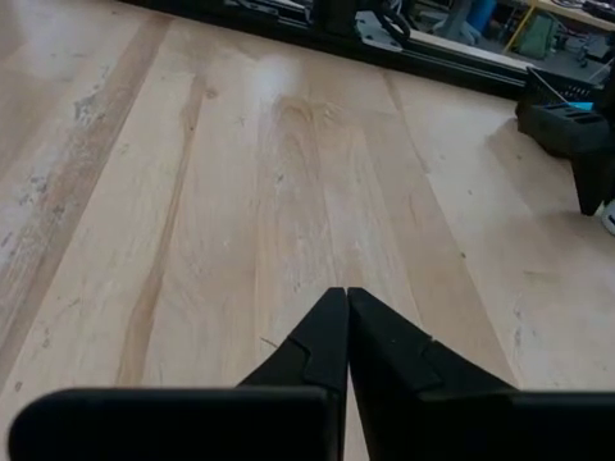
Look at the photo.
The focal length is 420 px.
- Please identify which of pixel (518, 368) and pixel (73, 45) is nearest the camera.
- pixel (518, 368)
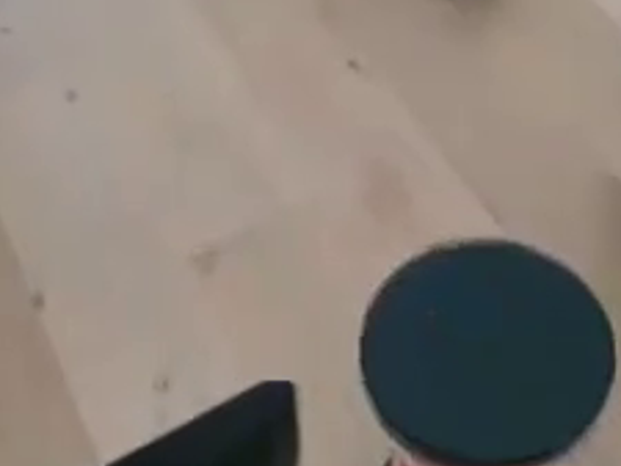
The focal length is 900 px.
- Please identify which of pixel (531, 321) and pixel (586, 89) is nearest the camera.
- pixel (531, 321)
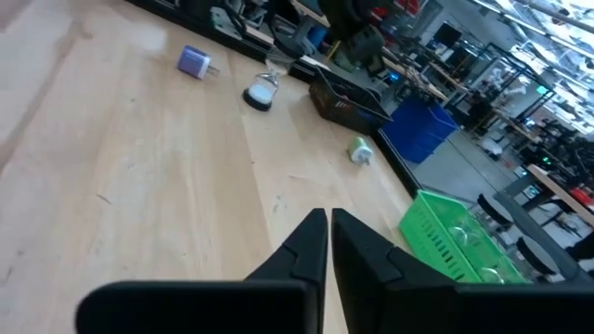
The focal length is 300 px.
- Please identify which of pixel (416, 279) and pixel (559, 74) is nearest the camera.
- pixel (416, 279)
